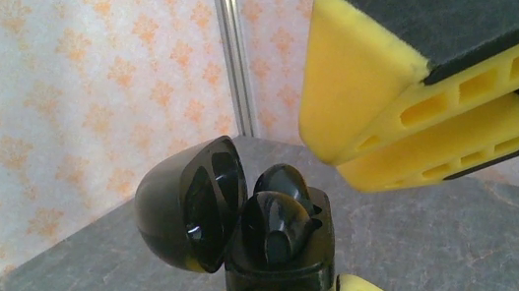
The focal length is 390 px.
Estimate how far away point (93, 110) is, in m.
0.660
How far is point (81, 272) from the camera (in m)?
0.555
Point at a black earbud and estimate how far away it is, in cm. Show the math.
Position in the image: (278, 225)
Endpoints: (246, 253), (298, 202)
Apparent size = sqrt((298 - 246)^2 + (253 - 202)^2) = 73 px
Real size ≈ 1.3 cm
Depth = focal length * real size / apparent size = 390 * 1.3 / 73 = 6.9 cm
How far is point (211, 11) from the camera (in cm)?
83.7
